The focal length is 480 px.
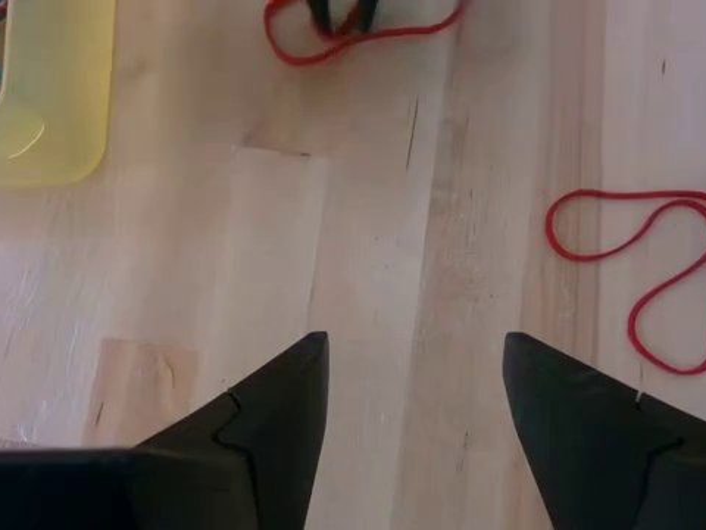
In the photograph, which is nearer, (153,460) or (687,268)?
(153,460)

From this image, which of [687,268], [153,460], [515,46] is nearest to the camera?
[153,460]

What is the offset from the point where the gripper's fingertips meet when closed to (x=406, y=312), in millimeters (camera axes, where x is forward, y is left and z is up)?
(93, -8, 0)

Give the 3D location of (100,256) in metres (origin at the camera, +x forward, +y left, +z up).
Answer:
(0.216, 0.112, 0.004)

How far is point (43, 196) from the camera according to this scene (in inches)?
8.76

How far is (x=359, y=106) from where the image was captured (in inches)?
8.56

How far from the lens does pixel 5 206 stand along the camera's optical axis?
0.731 ft

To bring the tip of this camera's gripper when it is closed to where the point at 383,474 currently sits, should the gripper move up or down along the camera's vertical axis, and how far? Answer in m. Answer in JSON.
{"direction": "down", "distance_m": 0.065}

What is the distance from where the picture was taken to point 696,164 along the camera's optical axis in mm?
201

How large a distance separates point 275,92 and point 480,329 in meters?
0.141

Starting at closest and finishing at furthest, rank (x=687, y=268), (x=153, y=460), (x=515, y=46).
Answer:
(x=153, y=460) < (x=687, y=268) < (x=515, y=46)

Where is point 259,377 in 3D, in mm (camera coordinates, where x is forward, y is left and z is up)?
(81, 16, -19)

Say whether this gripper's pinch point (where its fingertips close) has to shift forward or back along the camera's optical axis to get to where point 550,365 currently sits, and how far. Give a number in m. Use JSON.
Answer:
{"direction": "back", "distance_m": 0.025}

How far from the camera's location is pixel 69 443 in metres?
0.205

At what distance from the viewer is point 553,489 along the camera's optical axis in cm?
8.1

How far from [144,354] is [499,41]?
8.32 inches

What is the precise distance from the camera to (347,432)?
19.6 centimetres

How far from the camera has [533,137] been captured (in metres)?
0.209

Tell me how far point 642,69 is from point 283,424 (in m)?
0.228

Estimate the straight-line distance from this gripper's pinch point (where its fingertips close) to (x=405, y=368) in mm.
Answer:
93

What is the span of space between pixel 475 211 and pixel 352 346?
79mm

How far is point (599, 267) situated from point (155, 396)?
197 mm

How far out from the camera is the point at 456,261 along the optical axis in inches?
8.01

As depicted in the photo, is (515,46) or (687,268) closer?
(687,268)

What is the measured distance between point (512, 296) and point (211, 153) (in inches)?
5.83

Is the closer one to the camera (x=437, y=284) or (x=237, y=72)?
(x=437, y=284)

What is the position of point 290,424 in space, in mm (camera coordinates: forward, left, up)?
(73, 10, -25)
